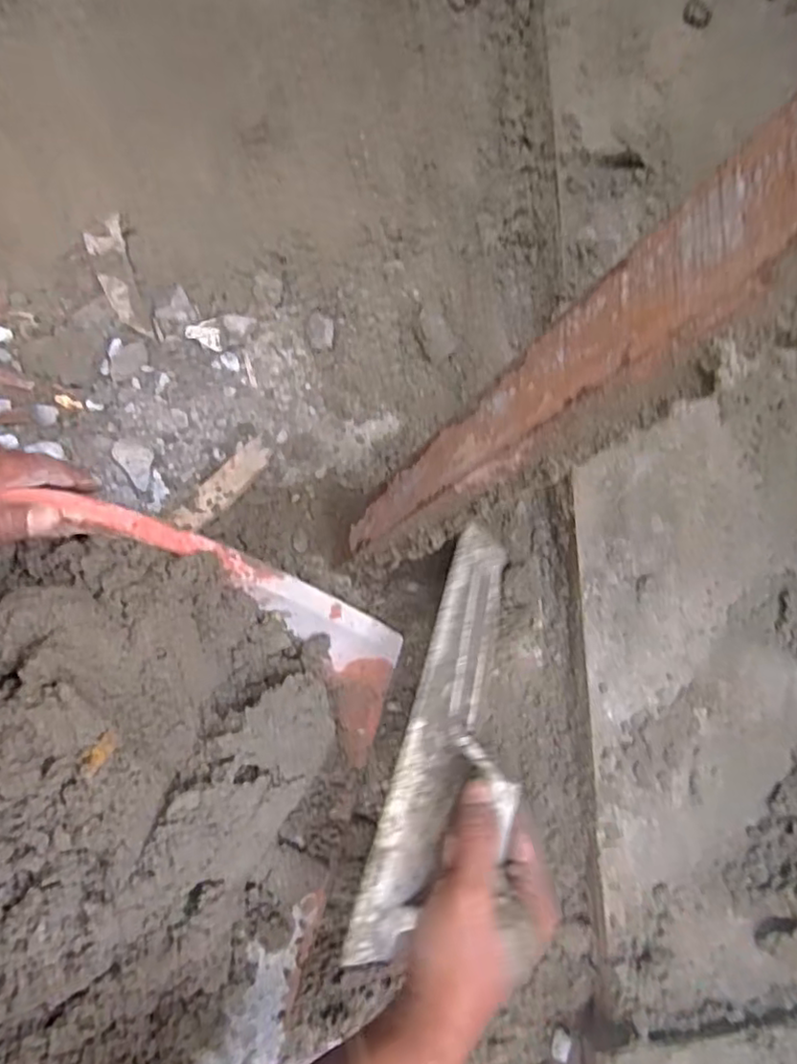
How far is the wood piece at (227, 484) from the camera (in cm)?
54.8
